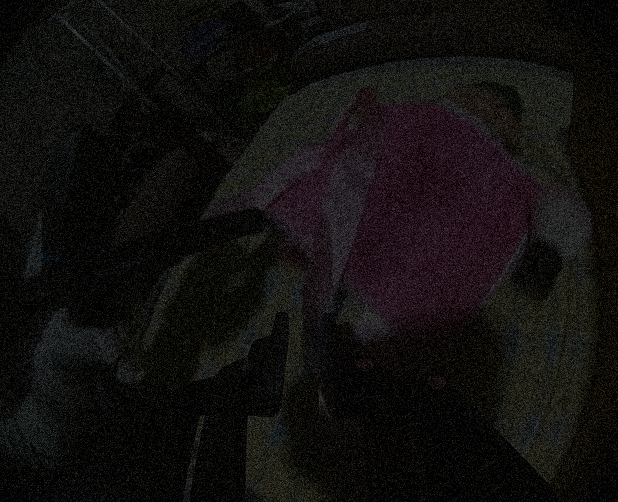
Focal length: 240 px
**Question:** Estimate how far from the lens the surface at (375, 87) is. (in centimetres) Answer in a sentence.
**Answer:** Seen from the camera, the surface at (375, 87) lies at a depth of 27.1 centimeters.

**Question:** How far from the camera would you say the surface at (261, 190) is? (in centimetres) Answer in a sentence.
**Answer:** The estimated depth of the surface at (261, 190) from the camera is 17.2 centimeters.

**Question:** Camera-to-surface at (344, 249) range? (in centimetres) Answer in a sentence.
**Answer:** Seen from the camera, the surface at (344, 249) lies at a depth of 13.4 centimeters.

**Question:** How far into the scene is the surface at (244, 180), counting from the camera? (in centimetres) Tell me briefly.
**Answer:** The surface at (244, 180) is at a depth of 30.2 centimeters.

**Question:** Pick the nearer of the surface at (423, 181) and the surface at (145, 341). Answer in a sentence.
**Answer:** Comparing the surface at (423, 181) with the surface at (145, 341), the nearer to the camera is the surface at (423, 181).

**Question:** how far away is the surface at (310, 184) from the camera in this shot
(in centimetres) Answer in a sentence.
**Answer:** The distance from the camera to the surface at (310, 184) is 15.5 centimeters.

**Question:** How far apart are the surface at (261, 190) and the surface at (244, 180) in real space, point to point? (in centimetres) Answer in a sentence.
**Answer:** In the real scene, the surface at (261, 190) and the surface at (244, 180) are separated by 14.8 centimeters, point to point.

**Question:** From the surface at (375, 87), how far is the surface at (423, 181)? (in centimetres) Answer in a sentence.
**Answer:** As the crow flies, the surface at (375, 87) to the surface at (423, 181) is 24.7 centimeters.

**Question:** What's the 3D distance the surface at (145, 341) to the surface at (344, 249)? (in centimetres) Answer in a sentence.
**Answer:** The actual distance between the surface at (145, 341) and the surface at (344, 249) is close to 29.0 centimeters.

